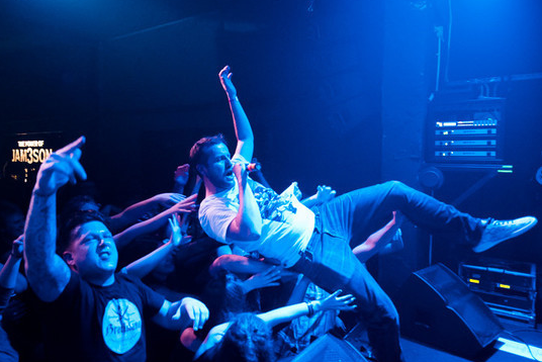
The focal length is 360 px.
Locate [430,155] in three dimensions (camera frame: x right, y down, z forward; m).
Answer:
(1.48, -0.25, 3.53)

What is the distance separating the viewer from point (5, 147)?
7412 millimetres

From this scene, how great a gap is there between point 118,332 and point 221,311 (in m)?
0.60

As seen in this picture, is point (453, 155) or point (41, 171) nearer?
point (41, 171)

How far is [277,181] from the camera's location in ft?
14.7

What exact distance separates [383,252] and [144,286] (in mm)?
2281

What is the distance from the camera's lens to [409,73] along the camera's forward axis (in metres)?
3.61

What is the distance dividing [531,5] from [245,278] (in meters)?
3.60

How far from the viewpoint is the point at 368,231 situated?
2.58m

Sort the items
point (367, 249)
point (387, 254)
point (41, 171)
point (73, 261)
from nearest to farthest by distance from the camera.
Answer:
point (41, 171)
point (73, 261)
point (367, 249)
point (387, 254)

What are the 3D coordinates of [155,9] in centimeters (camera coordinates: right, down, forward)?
(-162, -238, 484)

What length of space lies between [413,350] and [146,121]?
4.77 metres

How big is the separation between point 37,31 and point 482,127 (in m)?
6.13

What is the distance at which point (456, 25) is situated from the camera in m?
3.81

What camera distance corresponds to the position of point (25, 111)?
6.89 metres

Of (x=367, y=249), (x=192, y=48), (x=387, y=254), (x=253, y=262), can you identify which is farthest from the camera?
(x=192, y=48)

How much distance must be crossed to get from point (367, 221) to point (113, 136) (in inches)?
199

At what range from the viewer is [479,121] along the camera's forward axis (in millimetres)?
3282

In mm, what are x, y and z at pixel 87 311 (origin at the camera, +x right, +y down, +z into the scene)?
(-782, 556, 1496)

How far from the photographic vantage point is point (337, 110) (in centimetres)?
407

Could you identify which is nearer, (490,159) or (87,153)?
(490,159)

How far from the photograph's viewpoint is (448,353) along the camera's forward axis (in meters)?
2.84

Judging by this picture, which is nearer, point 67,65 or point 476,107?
point 476,107
